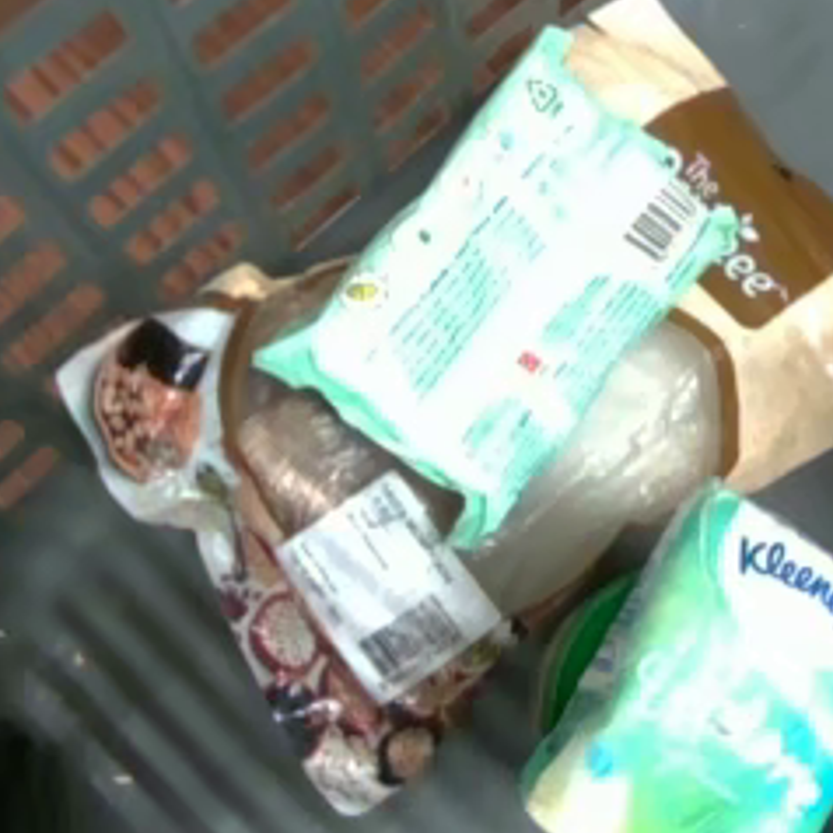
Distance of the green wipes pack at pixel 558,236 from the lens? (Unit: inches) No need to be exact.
12 inches.
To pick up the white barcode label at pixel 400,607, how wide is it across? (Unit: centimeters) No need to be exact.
4 centimeters.
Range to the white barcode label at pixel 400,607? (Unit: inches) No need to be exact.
11 inches.
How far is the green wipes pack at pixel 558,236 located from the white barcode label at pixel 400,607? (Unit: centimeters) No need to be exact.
10 centimeters.
